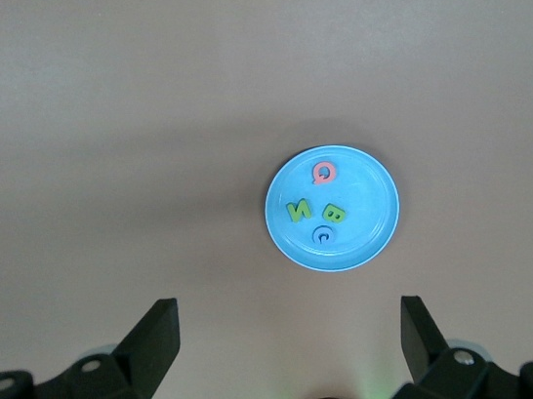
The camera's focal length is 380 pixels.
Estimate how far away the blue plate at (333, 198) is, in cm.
57.3
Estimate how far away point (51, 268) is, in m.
0.59
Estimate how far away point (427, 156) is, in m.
0.57
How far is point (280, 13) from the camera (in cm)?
51.0
